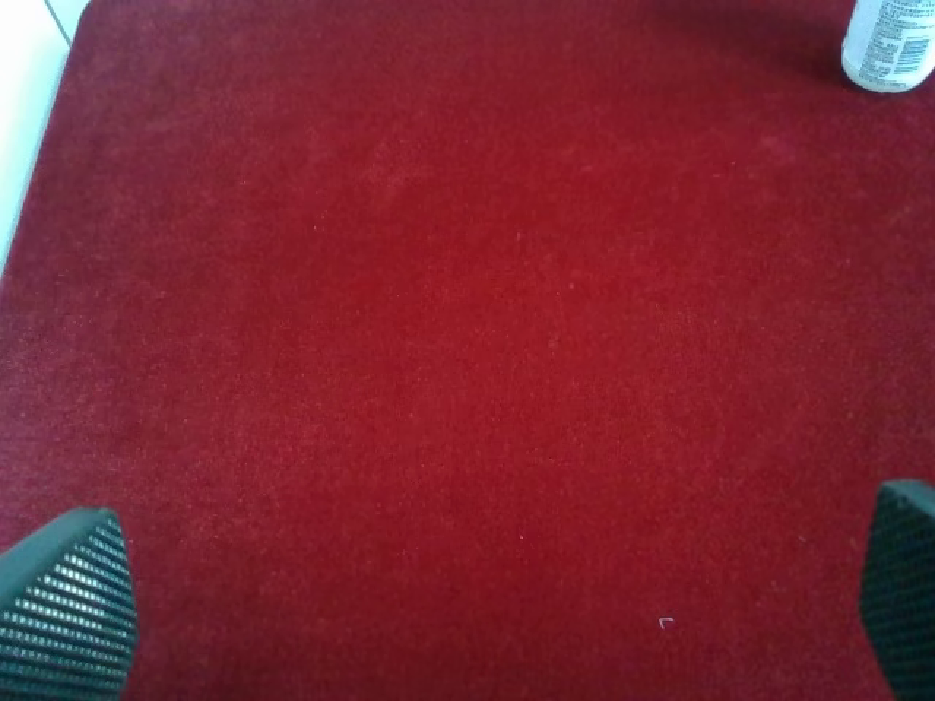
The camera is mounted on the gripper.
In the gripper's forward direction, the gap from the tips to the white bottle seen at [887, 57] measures 39cm.
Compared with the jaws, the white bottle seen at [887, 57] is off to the right.
